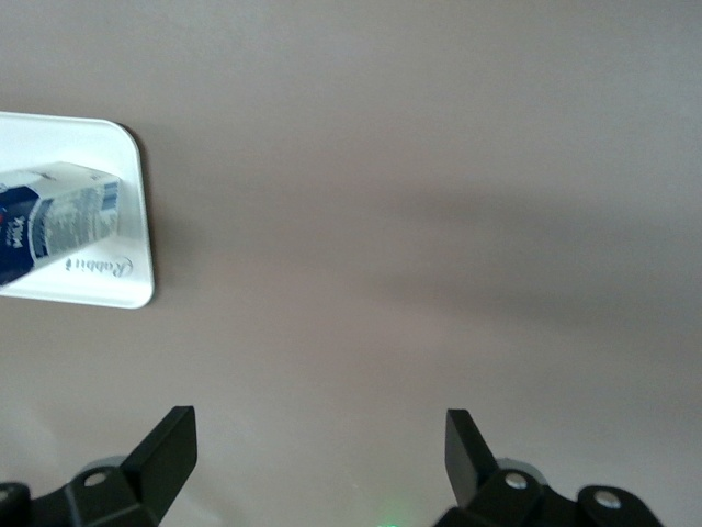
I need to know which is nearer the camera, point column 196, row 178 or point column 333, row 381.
point column 196, row 178

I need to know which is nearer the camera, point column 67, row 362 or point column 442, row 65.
point column 442, row 65

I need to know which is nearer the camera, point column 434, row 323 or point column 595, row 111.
point column 595, row 111

